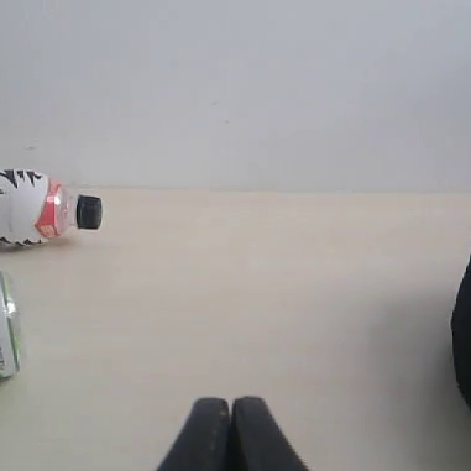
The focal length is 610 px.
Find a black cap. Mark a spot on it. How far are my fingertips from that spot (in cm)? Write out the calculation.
Where the fingertips would meet: pixel (234, 444), depth: about 12.0 cm
Black cap: pixel (89, 204), depth: about 54.3 cm
Forward = object depth - fingertip depth = 54.3 - 12.0 = 42.3 cm
Right of the fingertips: about -12.3 cm
Down from the fingertips: about -9.5 cm
Total distance = sqrt(forward^2 + right^2 + down^2) = sqrt(42.3^2 + (-12.3)^2 + (-9.5)^2) = 45.1 cm
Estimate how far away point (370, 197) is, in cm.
71.0
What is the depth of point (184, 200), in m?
0.667
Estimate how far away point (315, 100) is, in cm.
65.2
